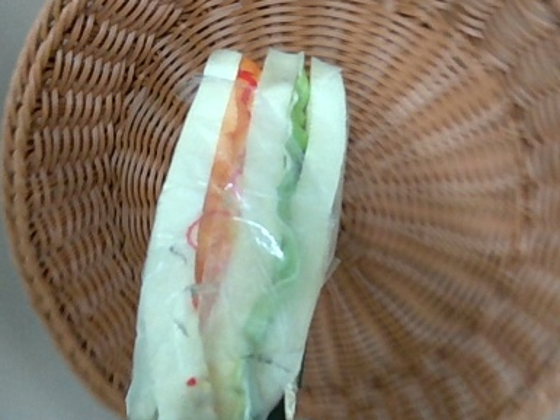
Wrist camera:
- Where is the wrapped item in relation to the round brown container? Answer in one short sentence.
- The wrapped item is in the round brown container.
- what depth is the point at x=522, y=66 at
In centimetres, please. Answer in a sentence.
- The camera's distance to the point at x=522, y=66 comes out to 24.9 cm.
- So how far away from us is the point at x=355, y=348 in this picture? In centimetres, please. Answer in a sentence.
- The point at x=355, y=348 lies at roughly 30.6 cm from the camera.
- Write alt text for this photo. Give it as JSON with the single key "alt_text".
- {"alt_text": "A sandwich with orange and green fillings, wrapped in clear film, in a brown woven basket."}
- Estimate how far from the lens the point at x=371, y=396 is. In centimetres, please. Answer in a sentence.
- The camera is separated from the point at x=371, y=396 by 30.5 cm.
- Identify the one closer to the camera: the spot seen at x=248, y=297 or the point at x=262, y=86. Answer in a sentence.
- Checking the spot seen at x=248, y=297 against the point at x=262, y=86, the one with less depth is the spot seen at x=248, y=297.
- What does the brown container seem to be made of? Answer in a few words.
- Woven wicker or rattan.
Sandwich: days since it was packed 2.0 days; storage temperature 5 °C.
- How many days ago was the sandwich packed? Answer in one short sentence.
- The sandwich was packed 2.0 days ago.
